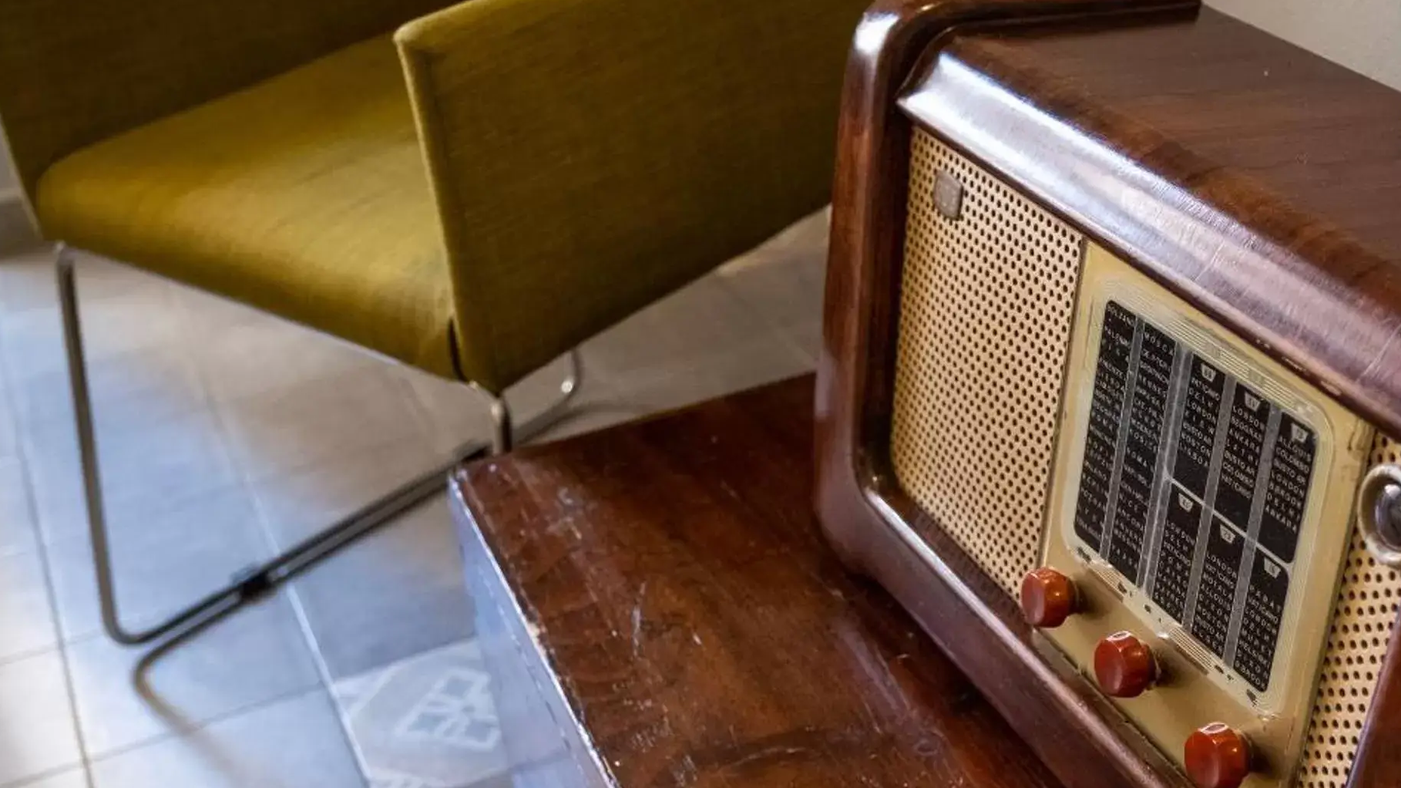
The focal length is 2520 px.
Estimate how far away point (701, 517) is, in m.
1.407
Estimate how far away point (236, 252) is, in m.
1.711
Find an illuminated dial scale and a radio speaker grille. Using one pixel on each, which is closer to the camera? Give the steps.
Illuminated dial scale: pixel (1194, 536), depth ≈ 108.3 cm
Radio speaker grille: pixel (1012, 422), depth ≈ 119.3 cm
Comparison: 108.3 < 119.3
Closer: illuminated dial scale
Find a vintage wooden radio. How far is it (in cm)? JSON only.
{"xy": [1385, 527], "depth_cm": 97.7}
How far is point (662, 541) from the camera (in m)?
1.385
